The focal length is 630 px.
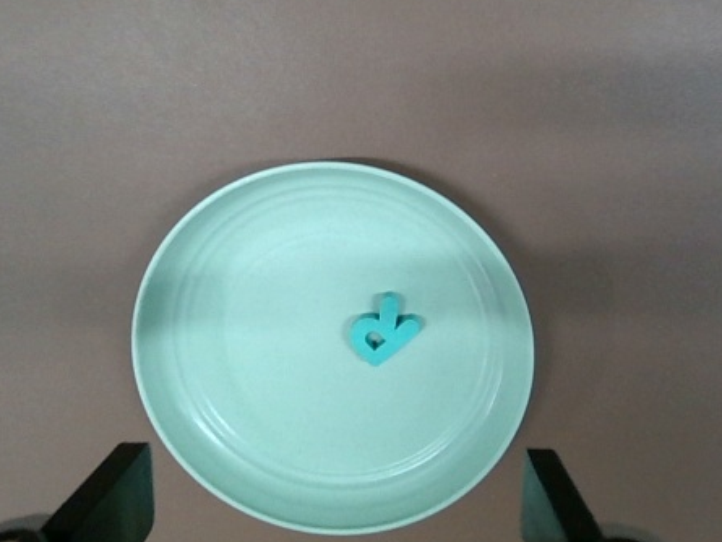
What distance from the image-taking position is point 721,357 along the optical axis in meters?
0.33

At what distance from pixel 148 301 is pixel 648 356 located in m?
0.26

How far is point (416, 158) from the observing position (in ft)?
1.01

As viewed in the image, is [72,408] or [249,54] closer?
[249,54]

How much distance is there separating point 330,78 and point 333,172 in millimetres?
47

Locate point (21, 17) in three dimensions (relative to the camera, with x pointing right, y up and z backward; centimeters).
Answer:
(-16.4, 12.3, -30.1)

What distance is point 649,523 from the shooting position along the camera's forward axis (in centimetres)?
35.9

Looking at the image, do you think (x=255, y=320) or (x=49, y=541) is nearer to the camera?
(x=49, y=541)

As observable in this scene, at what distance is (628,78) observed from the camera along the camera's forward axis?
0.29 metres

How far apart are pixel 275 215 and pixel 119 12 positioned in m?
0.12

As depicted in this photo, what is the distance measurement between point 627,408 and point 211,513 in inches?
9.62

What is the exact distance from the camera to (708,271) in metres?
0.31

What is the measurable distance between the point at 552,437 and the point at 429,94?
19.7 centimetres

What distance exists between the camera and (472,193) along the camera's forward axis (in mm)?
311

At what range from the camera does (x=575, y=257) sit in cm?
31.7

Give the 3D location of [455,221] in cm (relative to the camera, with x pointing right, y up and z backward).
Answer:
(4.4, 2.3, -29.3)

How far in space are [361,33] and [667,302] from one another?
206 millimetres

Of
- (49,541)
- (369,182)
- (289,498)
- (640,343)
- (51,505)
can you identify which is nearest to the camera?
(49,541)

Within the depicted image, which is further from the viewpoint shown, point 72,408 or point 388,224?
point 72,408

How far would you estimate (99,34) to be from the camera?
0.989ft

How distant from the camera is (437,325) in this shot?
32.6cm

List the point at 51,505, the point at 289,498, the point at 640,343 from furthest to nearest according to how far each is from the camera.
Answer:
1. the point at 51,505
2. the point at 289,498
3. the point at 640,343

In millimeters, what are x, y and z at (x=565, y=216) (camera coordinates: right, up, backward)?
(102, 27, -311)
